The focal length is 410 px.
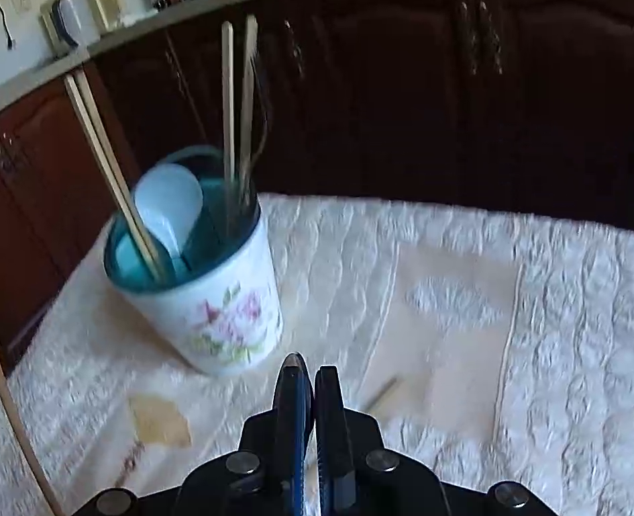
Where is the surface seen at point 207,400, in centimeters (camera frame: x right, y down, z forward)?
(-8.6, 11.1, 30.5)

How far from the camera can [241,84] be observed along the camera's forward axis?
0.245 metres

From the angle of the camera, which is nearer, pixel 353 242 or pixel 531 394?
pixel 531 394

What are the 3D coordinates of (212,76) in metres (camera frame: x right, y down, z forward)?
(-0.281, -0.498, 1.034)

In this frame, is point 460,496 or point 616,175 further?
point 616,175

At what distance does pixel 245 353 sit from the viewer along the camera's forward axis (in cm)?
30.9

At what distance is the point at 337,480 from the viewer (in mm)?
73

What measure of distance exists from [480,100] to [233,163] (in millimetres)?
695

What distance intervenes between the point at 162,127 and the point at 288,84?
0.518 metres

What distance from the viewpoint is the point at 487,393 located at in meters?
0.252

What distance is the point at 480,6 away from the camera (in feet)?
2.123

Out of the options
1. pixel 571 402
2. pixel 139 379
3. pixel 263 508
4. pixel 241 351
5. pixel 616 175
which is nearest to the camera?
pixel 263 508

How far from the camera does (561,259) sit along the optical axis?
271mm

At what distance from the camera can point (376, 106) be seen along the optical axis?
2.969ft

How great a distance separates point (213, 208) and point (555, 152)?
76.7 cm

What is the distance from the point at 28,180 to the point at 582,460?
1406mm

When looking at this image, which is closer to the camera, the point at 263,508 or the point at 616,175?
the point at 263,508

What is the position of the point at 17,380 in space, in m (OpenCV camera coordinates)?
(-0.318, 0.128, 0.342)

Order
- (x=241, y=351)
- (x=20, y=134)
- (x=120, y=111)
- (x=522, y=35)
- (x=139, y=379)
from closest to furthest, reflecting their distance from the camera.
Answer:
(x=241, y=351), (x=139, y=379), (x=522, y=35), (x=20, y=134), (x=120, y=111)

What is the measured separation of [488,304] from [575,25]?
660 mm

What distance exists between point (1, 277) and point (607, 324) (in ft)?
4.608

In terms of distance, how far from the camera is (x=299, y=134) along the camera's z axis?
3.446ft

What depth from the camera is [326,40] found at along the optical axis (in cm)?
84.0
